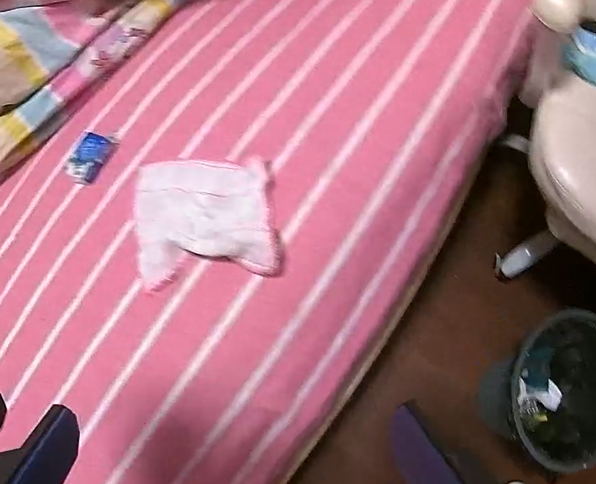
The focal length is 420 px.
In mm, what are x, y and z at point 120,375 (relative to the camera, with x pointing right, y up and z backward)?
(-213, -160, -450)

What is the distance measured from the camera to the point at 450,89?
544 millimetres

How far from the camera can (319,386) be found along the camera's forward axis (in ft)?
1.590

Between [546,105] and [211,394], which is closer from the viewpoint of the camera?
[211,394]

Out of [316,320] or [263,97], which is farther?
[263,97]

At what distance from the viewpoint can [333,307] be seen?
0.481 metres

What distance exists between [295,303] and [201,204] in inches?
6.79

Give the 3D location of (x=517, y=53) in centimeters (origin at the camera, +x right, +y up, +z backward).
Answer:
(39.3, 33.9, -60.2)

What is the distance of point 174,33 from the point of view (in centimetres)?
66.9

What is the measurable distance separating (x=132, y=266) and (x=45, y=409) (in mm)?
232

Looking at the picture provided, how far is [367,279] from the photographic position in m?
0.503

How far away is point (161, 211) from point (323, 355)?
0.906ft

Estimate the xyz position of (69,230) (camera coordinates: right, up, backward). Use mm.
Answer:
(-329, 25, -539)

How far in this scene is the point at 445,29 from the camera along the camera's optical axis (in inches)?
23.14

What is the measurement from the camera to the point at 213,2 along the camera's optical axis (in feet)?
2.269

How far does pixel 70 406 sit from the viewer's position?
440mm

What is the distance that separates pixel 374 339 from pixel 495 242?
0.566 metres

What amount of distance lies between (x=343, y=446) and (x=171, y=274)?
0.594 meters

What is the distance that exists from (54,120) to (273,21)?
41.2cm

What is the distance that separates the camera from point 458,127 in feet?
1.792

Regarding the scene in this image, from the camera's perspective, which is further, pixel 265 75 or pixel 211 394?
pixel 265 75
